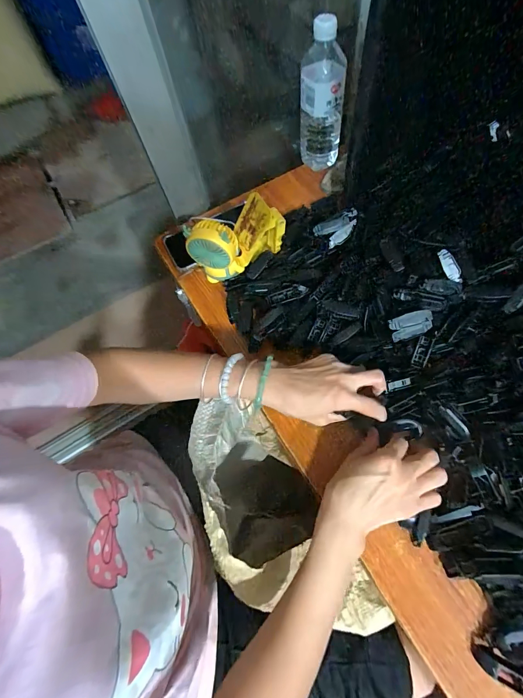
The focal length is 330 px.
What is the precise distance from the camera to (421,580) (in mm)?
340

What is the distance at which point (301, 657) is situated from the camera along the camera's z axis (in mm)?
288

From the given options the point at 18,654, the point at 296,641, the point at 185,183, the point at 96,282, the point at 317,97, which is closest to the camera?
the point at 18,654

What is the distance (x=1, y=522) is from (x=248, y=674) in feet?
0.78

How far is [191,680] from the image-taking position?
369 millimetres

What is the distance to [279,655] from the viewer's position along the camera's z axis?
11.26 inches

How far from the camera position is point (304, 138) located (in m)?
0.56

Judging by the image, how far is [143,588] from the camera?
11.08 inches

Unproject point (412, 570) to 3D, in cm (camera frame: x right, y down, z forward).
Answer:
(15.8, 22.6, 34.3)

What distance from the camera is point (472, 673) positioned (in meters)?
0.31

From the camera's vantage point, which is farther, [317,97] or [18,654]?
[317,97]

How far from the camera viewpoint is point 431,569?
34.2 centimetres

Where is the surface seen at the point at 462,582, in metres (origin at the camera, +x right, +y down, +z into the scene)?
(0.206, 0.235, 0.336)

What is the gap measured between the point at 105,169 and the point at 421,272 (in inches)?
65.55

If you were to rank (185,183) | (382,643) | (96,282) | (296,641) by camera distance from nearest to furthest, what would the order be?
1. (296,641)
2. (382,643)
3. (185,183)
4. (96,282)

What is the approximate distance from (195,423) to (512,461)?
1.271 ft

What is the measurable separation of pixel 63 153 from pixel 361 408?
1.82 m

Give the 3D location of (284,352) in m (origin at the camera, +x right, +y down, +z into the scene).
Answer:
(0.033, 0.002, 0.434)

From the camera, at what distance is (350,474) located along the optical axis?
321 millimetres

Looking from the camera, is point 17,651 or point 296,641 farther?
point 296,641

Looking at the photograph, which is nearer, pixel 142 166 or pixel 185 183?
pixel 185 183

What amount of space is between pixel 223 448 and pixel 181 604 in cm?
19.1

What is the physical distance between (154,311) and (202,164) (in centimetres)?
54.6
